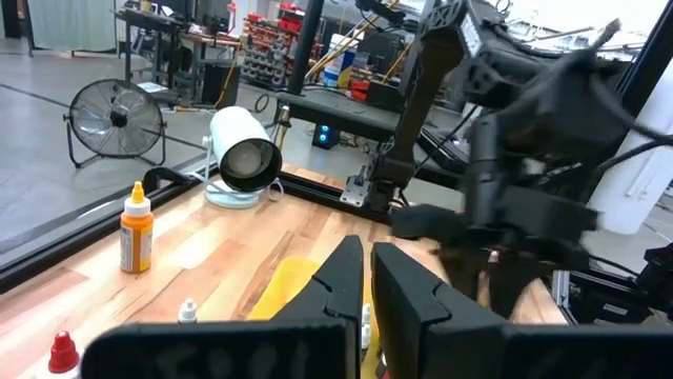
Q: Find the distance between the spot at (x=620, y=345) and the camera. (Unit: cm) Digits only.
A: 3.6
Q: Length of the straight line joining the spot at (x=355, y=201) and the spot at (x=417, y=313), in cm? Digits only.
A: 70.1
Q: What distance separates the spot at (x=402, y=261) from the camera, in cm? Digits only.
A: 8.5
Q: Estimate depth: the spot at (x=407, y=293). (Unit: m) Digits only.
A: 0.069
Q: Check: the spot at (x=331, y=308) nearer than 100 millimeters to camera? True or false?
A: True
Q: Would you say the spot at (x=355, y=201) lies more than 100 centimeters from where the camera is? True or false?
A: False
